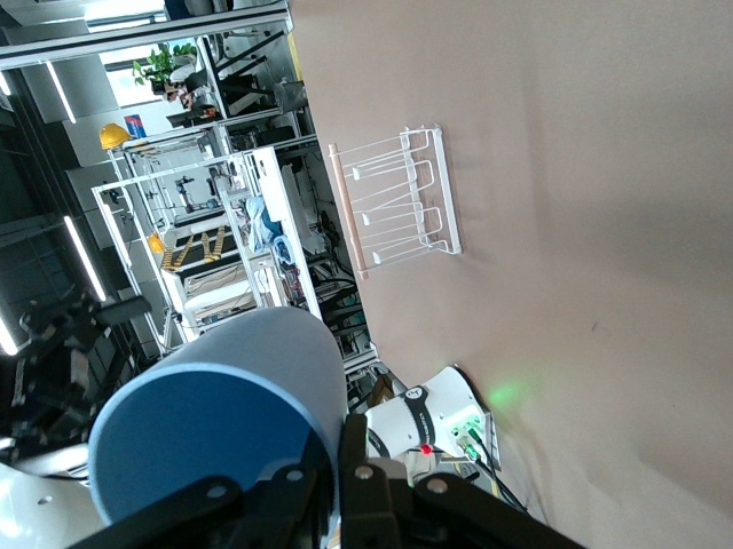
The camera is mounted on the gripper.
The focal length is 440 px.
3D distance between point [517, 111] and the cup near [218, 429]	543mm.
3D distance between point [598, 193] and point [419, 511]	487mm.
3D distance between point [20, 353] and point [611, 439]	682mm.
3D distance between point [410, 303] and point [538, 164]	655mm.
closest to lens, the cup near [218, 429] or point [598, 193]	The cup near [218, 429].
point [517, 111] observed depth	577mm.
point [538, 164] vs point [20, 353] nearer camera	Point [20, 353].
